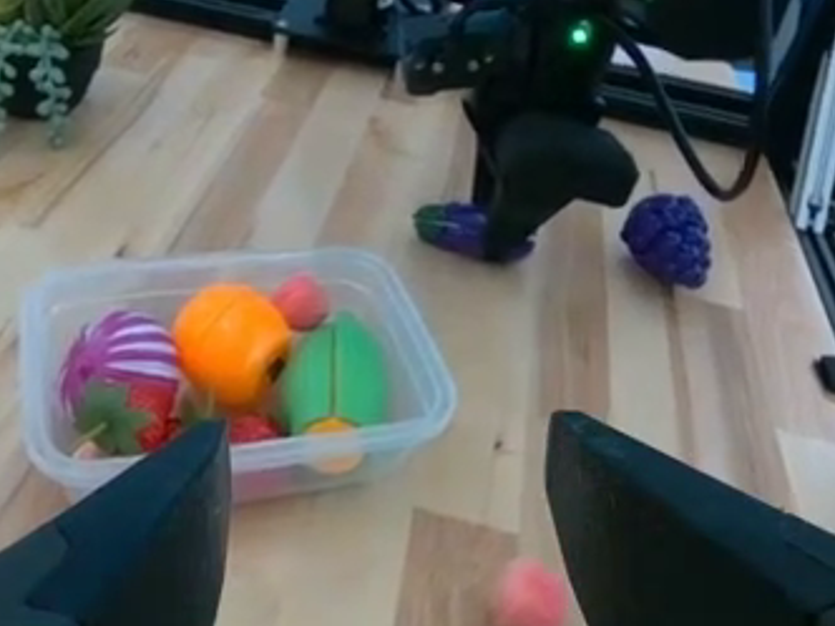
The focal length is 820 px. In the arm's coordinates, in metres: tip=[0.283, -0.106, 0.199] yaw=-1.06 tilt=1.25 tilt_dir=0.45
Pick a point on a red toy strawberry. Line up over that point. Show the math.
Red toy strawberry: at (127, 411)
Going straight down, the gripper lands: below the image
Offset right in the image: about -0.053 m
Offset up in the image: about 0.147 m
Image right, in the arm's axes = (cos(yaw), sin(yaw)) = (cos(-1.06), sin(-1.06)) = (0.489, -0.872)
Image up, in the arm's axes = (-sin(yaw), cos(yaw)) = (0.872, 0.489)
Move = offset right * image right + offset up * image up = -0.053 * (0.489, -0.872) + 0.147 * (0.872, 0.489) = (0.102, 0.118) m
New position = tip + move = (0.283, -0.106) + (0.102, 0.118) = (0.385, 0.012) m
Distance to move = sqrt(0.102^2 + 0.118^2) = 0.156 m
Already lined up (within 0.02 m)? 0.156 >= 0.02, so no
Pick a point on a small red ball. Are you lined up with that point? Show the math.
Small red ball: at (534, 592)
Going straight down, the gripper lands: below the image
Offset right in the image: about 0.109 m
Offset up in the image: about 0.100 m
Image right, in the arm's axes = (cos(yaw), sin(yaw)) = (cos(-1.06), sin(-1.06)) = (0.489, -0.872)
Image up, in the arm's axes = (-sin(yaw), cos(yaw)) = (0.872, 0.489)
Move = offset right * image right + offset up * image up = 0.109 * (0.489, -0.872) + 0.100 * (0.872, 0.489) = (0.141, -0.046) m
New position = tip + move = (0.283, -0.106) + (0.141, -0.046) = (0.424, -0.152) m
Distance to move = sqrt(0.141^2 + (-0.046)^2) = 0.148 m
Lined up (within 0.02 m)? 0.148 >= 0.02, so no
